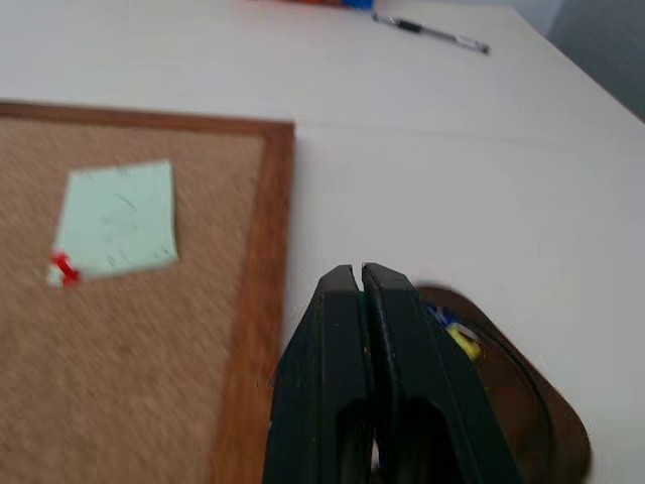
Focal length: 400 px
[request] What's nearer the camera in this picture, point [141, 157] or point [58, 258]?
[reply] Point [58, 258]
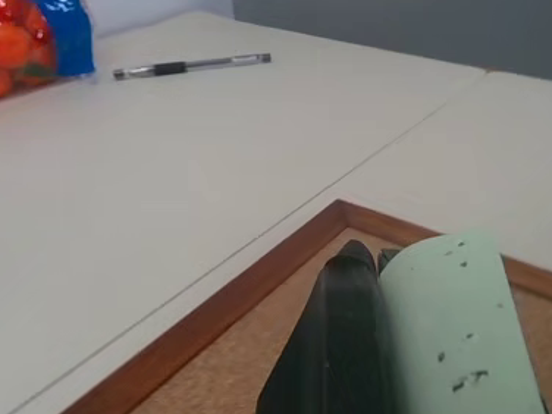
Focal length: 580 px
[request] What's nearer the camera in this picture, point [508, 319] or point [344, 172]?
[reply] Point [508, 319]
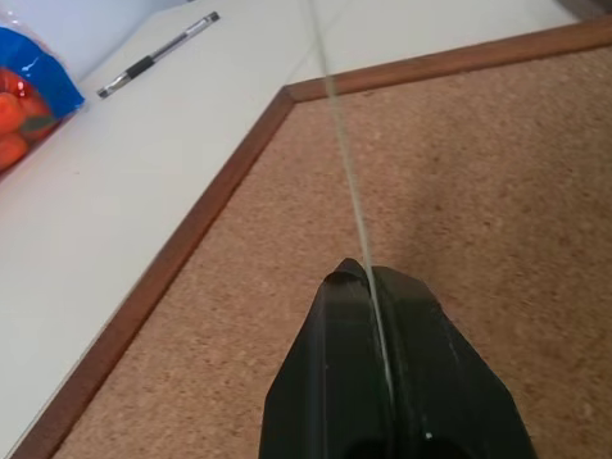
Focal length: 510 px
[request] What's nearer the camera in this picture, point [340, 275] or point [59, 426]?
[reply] Point [340, 275]
